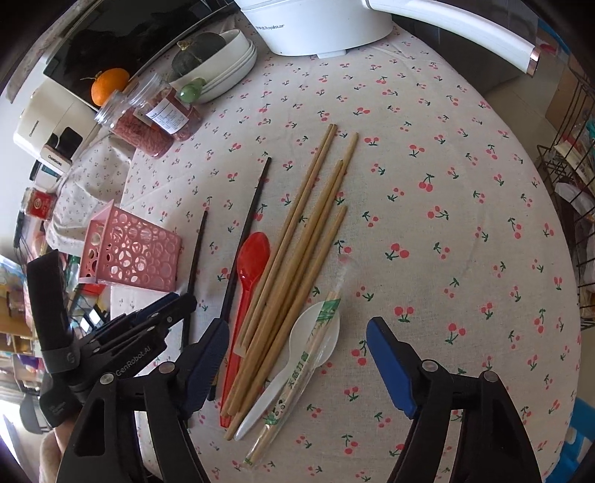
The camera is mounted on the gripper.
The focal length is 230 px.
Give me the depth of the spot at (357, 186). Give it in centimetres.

17.9 cm.

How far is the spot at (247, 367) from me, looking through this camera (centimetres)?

Depth: 16.5 cm.

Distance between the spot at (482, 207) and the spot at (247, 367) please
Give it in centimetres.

That's roughly 22.7 cm.

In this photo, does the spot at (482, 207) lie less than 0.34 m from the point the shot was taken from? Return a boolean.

true

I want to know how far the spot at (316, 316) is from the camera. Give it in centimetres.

Estimated at 15.7 cm.

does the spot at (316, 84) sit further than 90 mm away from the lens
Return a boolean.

true

